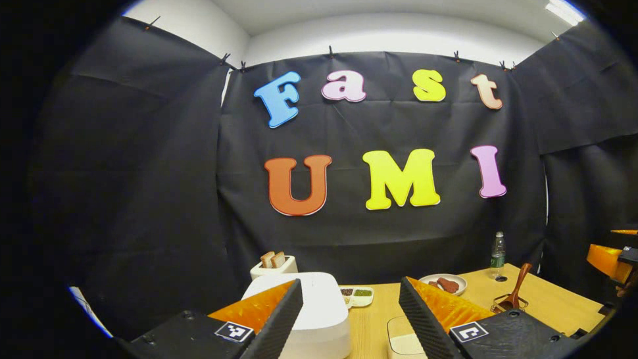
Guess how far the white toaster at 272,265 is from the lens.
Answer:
Approximately 69.2 cm.
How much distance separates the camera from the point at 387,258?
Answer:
86.5 cm.
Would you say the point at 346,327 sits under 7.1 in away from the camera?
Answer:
no
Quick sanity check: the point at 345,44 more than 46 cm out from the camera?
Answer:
yes
